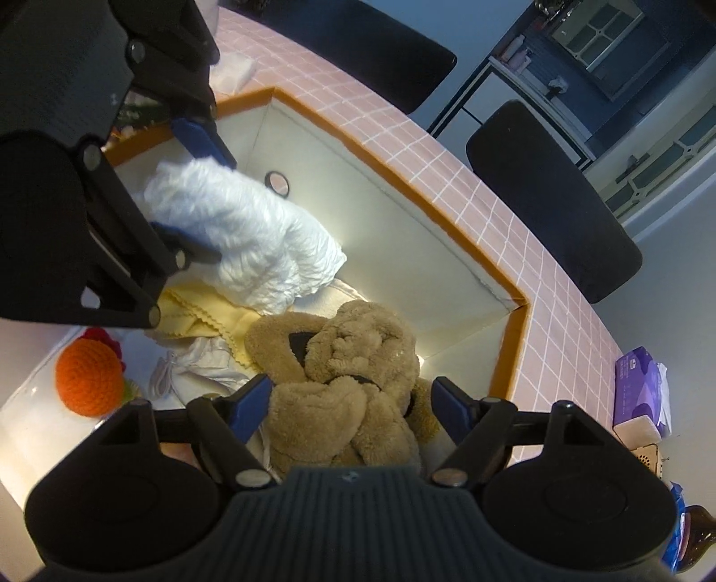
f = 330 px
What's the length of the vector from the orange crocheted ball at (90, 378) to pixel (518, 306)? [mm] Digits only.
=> 247
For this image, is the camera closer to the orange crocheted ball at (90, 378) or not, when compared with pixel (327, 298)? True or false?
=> True
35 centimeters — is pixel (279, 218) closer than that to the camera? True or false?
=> True
